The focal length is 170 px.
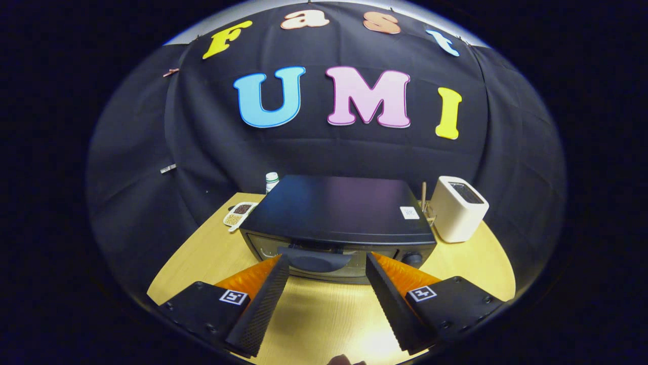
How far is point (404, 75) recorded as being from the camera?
52.3cm

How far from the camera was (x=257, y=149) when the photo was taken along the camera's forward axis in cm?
75.3

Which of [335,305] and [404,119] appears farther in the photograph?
[404,119]

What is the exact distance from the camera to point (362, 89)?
58.8cm

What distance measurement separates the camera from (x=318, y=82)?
585 millimetres

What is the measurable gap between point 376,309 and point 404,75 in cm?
95.6

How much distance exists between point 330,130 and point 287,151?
0.233 meters

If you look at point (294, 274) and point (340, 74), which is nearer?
point (294, 274)

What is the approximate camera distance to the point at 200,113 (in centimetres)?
57.9

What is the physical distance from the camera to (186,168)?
644mm

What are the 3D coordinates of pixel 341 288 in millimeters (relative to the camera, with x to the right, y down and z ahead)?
(27, 242, 293)

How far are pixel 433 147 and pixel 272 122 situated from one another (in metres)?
0.798

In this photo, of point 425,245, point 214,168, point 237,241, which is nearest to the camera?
point 425,245

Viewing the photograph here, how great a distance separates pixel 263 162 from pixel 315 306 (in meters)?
0.747

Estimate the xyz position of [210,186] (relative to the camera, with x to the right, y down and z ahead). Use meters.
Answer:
(-0.680, -0.016, 0.787)

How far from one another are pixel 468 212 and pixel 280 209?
1.432 ft

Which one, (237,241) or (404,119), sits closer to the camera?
(237,241)

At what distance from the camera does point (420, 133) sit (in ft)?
2.199

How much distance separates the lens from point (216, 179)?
791 millimetres

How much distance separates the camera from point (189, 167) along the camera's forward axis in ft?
2.147

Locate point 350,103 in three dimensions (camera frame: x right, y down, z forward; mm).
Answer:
(93, -423, 625)

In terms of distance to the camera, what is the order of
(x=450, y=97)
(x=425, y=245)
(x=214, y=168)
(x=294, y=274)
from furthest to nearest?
(x=214, y=168) → (x=450, y=97) → (x=294, y=274) → (x=425, y=245)

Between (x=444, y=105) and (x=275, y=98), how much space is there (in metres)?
0.825
